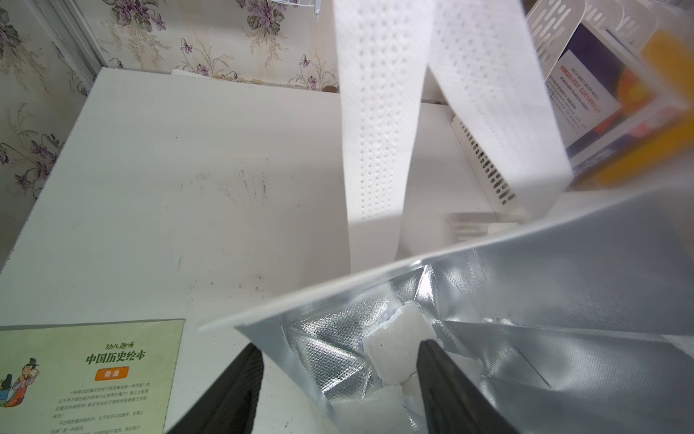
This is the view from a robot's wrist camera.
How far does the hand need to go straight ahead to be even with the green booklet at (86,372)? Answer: ~9.9 centimeters.
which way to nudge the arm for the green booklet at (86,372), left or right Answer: Left.
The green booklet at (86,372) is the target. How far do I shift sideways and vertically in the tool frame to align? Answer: Left by 27.6 centimeters and down by 17.2 centimeters.
